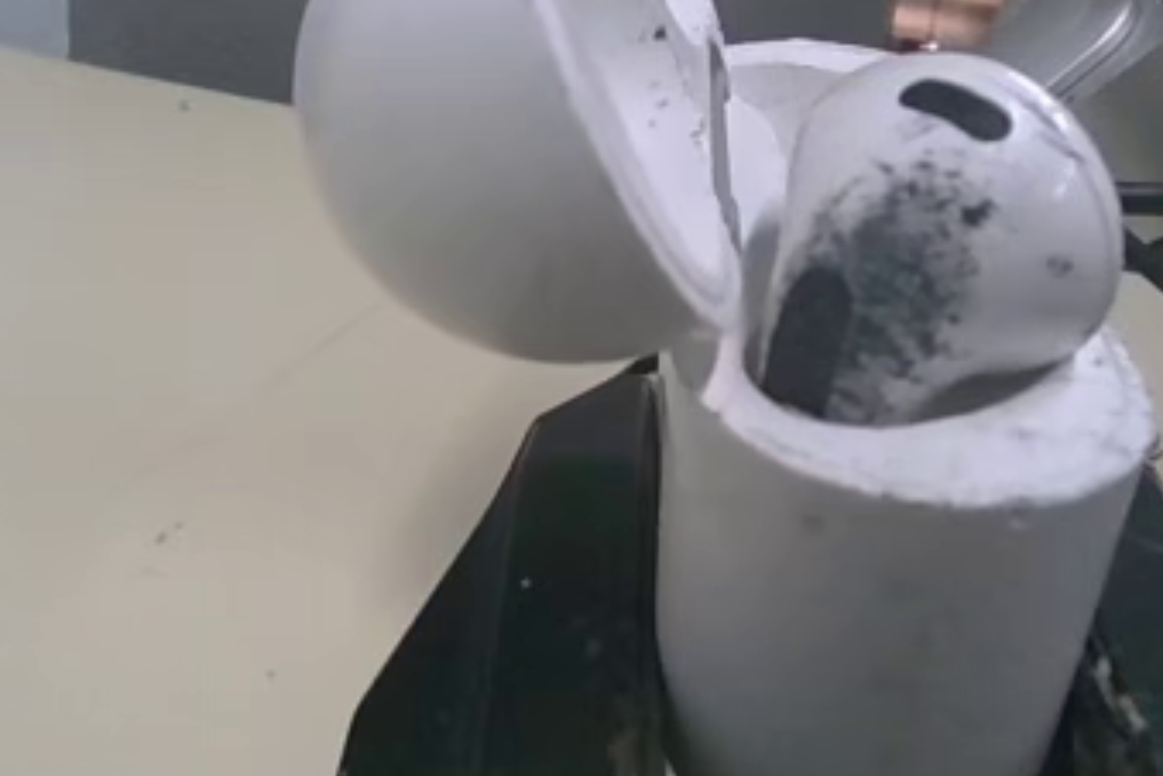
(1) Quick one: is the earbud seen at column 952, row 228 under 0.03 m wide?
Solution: Yes.
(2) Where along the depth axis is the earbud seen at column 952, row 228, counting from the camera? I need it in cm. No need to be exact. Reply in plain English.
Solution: The depth of the earbud seen at column 952, row 228 is 6 cm.
